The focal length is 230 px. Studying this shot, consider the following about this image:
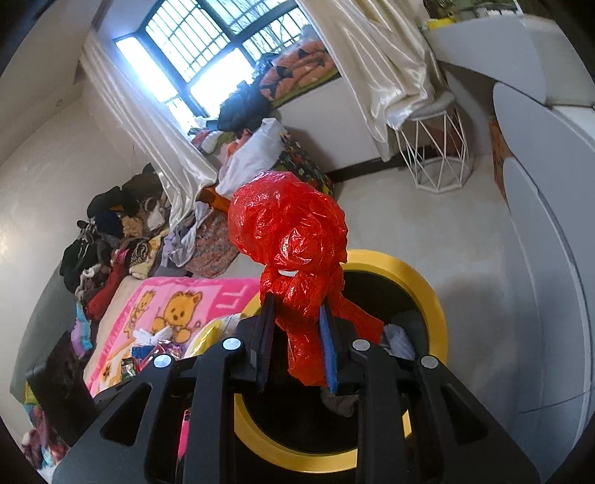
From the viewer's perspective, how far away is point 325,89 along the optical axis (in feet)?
3.425

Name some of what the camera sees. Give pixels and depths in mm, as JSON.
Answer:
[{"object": "crumpled red plastic bag", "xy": [290, 238], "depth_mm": 113}]

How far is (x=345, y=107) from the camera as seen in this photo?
3.568 feet

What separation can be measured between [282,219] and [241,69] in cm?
235.0

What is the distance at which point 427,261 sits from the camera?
774 millimetres

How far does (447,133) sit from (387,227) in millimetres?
545

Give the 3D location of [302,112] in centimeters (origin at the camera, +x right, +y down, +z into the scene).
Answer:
(3.7, -78.8, 120.5)

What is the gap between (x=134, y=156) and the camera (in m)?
1.776

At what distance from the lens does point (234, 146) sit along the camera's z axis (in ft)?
3.784

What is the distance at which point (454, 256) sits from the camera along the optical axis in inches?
27.88

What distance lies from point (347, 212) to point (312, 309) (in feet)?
3.944

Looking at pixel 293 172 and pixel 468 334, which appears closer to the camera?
pixel 468 334

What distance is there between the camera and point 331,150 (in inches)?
53.27

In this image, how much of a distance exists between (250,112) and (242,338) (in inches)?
57.51

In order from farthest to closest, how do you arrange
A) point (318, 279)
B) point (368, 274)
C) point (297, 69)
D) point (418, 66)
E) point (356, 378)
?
point (297, 69) → point (418, 66) → point (368, 274) → point (318, 279) → point (356, 378)

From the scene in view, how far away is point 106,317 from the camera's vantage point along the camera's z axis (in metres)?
1.059

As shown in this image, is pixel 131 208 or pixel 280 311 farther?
pixel 131 208

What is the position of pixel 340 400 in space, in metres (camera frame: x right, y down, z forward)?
(0.079, 0.276, 0.331)
